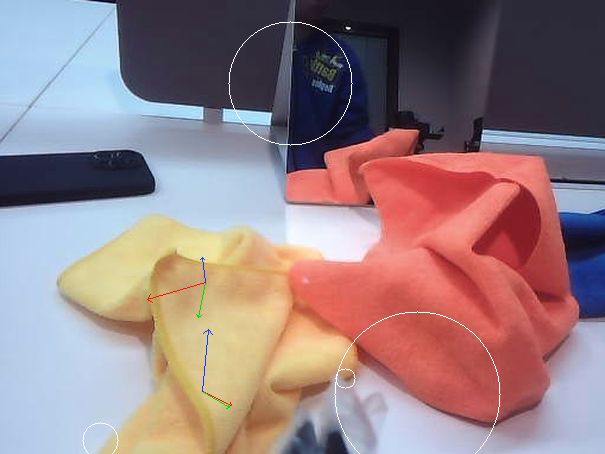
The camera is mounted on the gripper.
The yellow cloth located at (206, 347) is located 20.0 centimeters from the end effector's fingertips.
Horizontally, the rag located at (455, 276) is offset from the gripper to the right.
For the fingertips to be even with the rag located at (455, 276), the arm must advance 20.5 centimeters.
